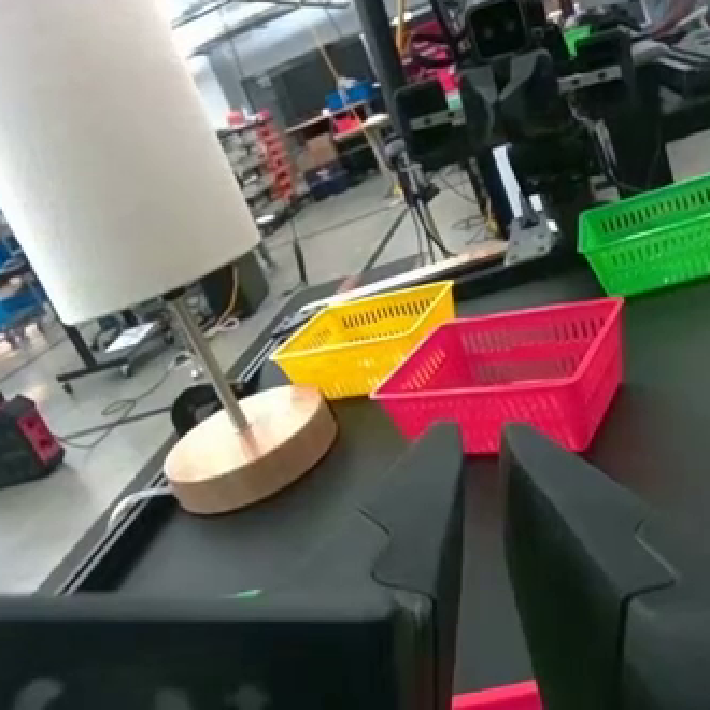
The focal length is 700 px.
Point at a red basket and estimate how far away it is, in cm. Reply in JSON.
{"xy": [489, 351], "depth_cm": 62.2}
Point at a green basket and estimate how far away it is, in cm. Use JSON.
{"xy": [676, 235], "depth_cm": 64.3}
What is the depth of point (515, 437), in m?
0.10
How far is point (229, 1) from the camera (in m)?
4.67
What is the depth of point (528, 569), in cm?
8.4
